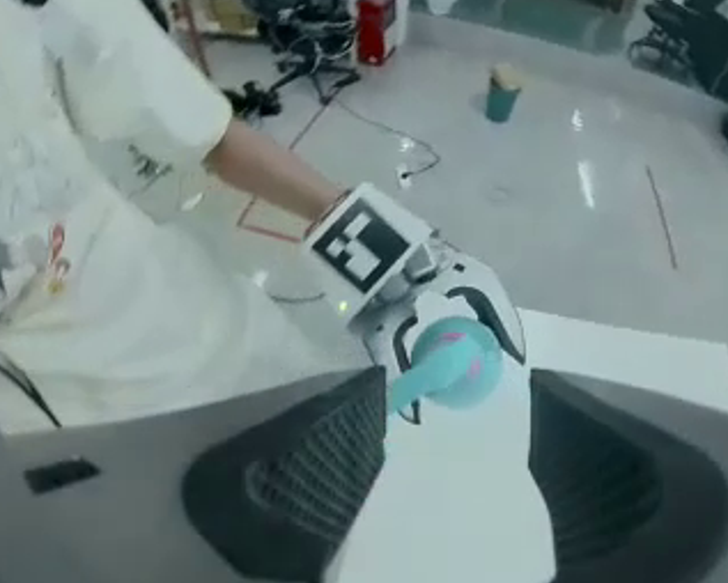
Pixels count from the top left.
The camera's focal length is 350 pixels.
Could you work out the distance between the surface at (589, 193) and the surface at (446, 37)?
81.0 in

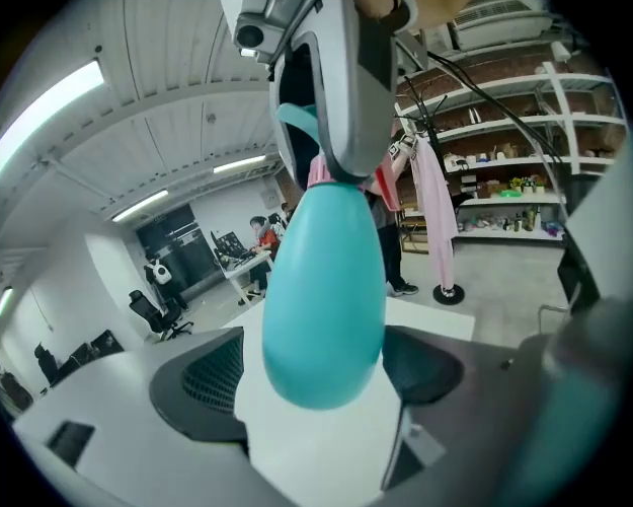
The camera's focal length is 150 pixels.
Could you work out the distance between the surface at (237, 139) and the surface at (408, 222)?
154.6 in

